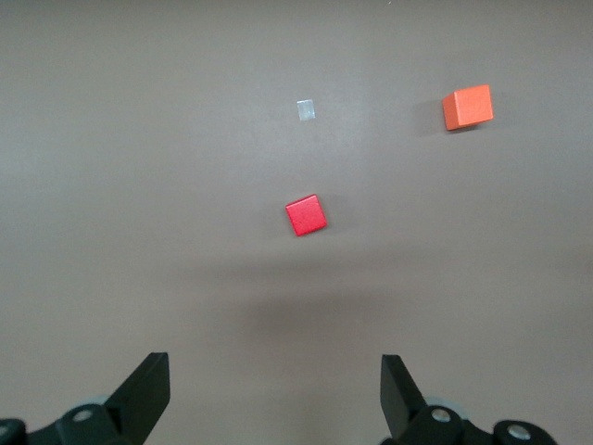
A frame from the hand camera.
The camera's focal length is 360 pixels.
Operator: How far into the scene is the spot at <487, 365>, counting from the camera? Measure in centimetres.
Robot: 59.8 cm
Operator: how far away is the spot at <414, 343> from the camera in this shot
Measure in centimetres.
Robot: 59.7 cm
Operator: the depth at the spot at <28, 208>? Measure in centimetres.
Robot: 59.0 cm
Operator: Find the depth of the spot at <476, 14>. Measure in centimetres.
Robot: 53.4 cm
Operator: Under 30 cm from the camera, the spot at <435, 203>?
Robot: no
Operator: Let me know the depth of the spot at <74, 370>. Measure in centimetres.
Robot: 62.2 cm
